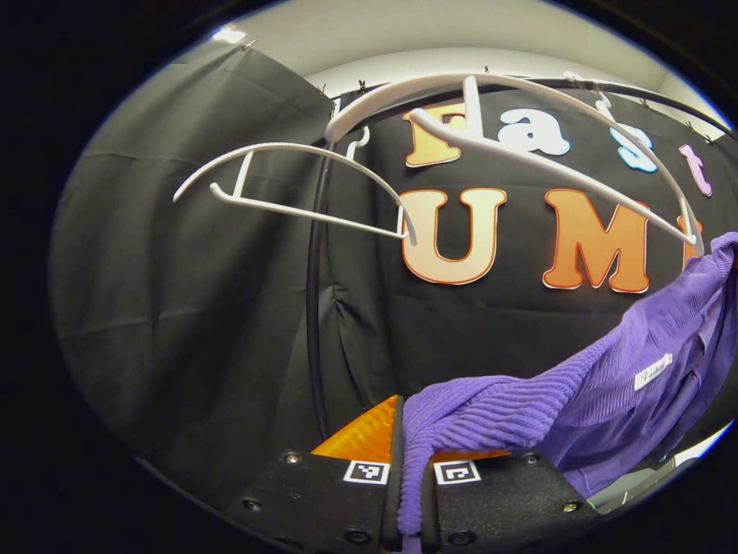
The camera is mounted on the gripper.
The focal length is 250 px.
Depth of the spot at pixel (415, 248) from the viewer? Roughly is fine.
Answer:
It's roughly 29 in from the lens.
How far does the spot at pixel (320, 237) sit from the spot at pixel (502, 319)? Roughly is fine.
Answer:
I'd say 21 in.
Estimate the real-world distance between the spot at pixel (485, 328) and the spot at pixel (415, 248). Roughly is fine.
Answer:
About 13 in apart.
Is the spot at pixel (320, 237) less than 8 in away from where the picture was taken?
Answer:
no
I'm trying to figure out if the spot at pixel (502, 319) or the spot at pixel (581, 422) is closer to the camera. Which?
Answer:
The spot at pixel (581, 422), by the look of it.
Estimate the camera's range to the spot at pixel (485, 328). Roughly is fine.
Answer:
Roughly 25 in from the viewpoint.
